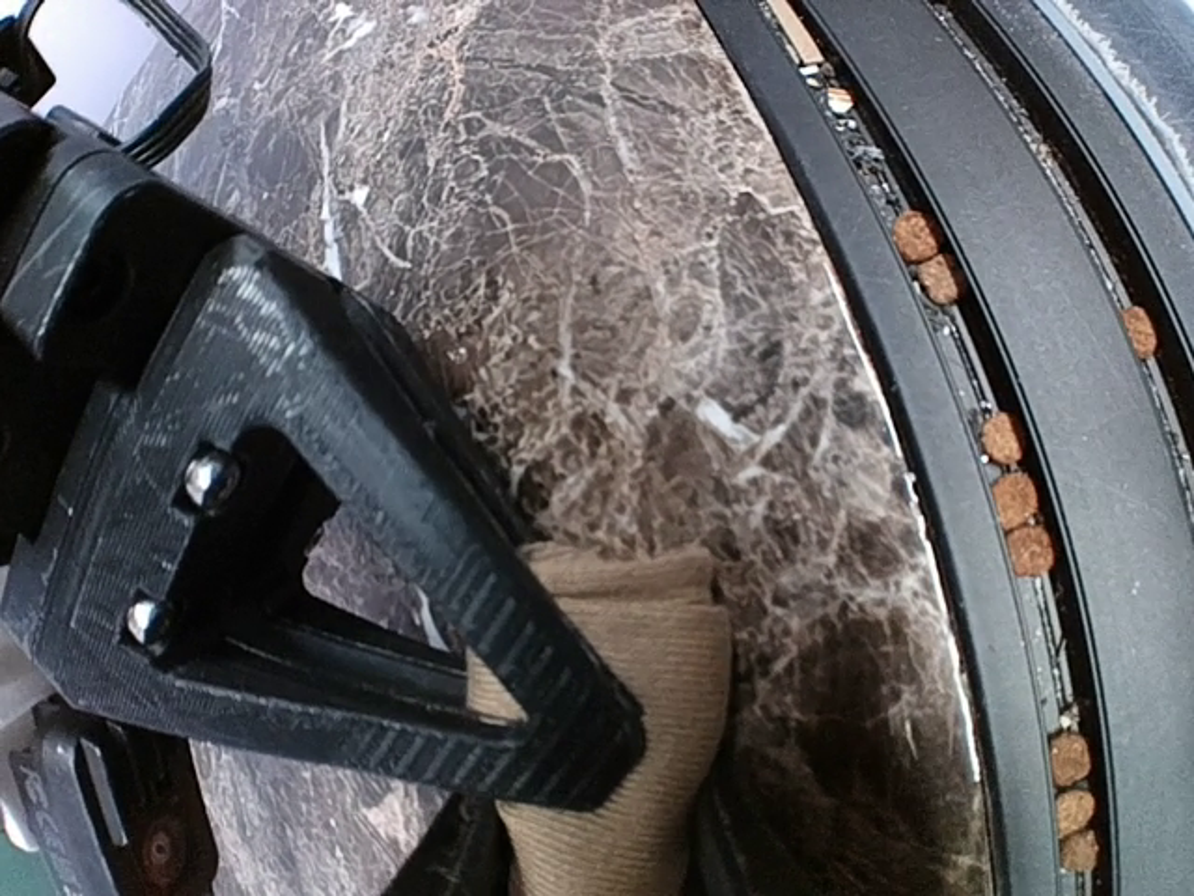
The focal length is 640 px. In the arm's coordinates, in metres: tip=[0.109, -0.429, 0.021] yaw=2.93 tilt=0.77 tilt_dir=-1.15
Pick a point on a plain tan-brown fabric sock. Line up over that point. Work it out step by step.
Plain tan-brown fabric sock: at (648, 615)
Where the gripper would land: (596, 788)
Error right in the picture ≈ 0.014 m
Error up in the picture ≈ 0.030 m
Picture right, in the arm's axes = (cos(yaw), sin(yaw)) = (cos(2.93), sin(2.93)) = (-0.978, 0.210)
Picture up, in the arm's axes = (-sin(yaw), cos(yaw)) = (-0.210, -0.978)
Move = error right · picture right + error up · picture up = 0.014 · (-0.978, 0.210) + 0.030 · (-0.210, -0.978) = (-0.020, -0.026) m
Target = tip + move = (0.109, -0.429) + (-0.020, -0.026) = (0.089, -0.455) m
Length of the move = √((-0.020)² + (-0.026)²) = 0.033 m
Already lined up (within 0.02 m)? 0.033 ≥ 0.02, so no
